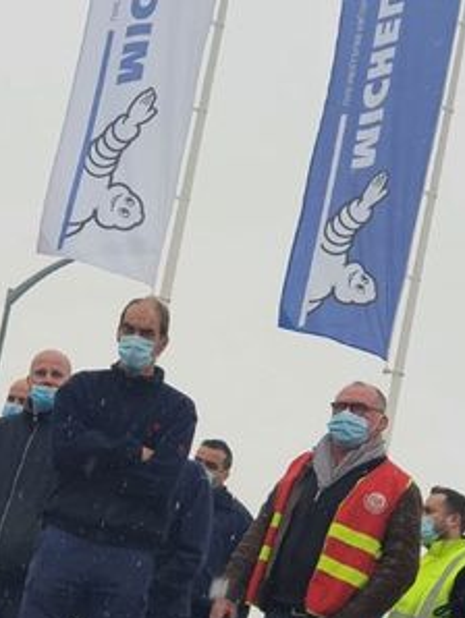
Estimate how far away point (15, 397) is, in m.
9.02
